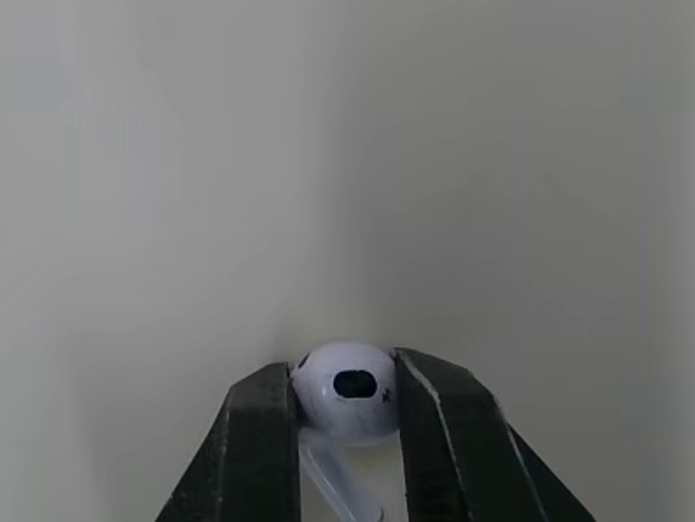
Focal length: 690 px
Q: If I'm looking through this camera, how far away is the spot at (311,383)? In mm, please. Format: JSON
A: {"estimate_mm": 94}
Q: If I'm looking through this camera, how far away is the spot at (369,238)? In mm, please. Format: JSON
A: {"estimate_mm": 98}
Q: If I'm looking through this camera, how far away is the spot at (210,133)? In mm, please. Format: JSON
A: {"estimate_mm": 93}
Q: If I'm looking through this camera, how far away is the spot at (266,468)? In mm, please. Format: JSON
A: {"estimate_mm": 68}
Q: If I'm looking through this camera, how far away is the spot at (405,299)? In mm, please. Format: JSON
A: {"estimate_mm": 100}
Q: If I'm looking through this camera, how far away is the spot at (315,103)? In mm, please. Format: JSON
A: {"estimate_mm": 94}
